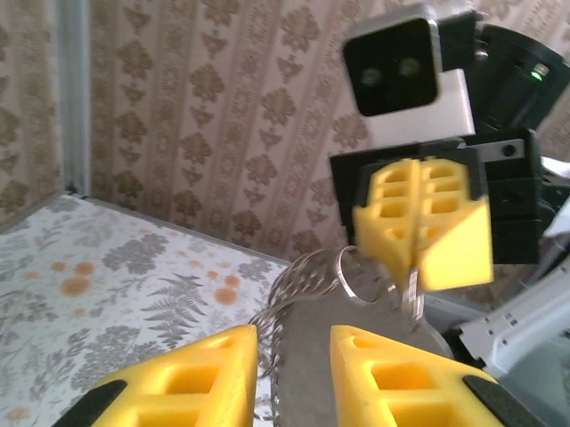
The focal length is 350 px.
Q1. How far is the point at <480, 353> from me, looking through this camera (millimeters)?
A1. roughly 434 millimeters

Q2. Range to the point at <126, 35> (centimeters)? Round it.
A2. roughly 62 centimeters

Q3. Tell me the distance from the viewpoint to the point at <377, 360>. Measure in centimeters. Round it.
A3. roughly 7 centimeters

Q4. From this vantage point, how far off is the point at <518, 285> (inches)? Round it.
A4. roughly 30 inches

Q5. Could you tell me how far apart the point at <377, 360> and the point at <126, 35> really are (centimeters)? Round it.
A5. roughly 73 centimeters

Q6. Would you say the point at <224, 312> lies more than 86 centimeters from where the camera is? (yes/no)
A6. no

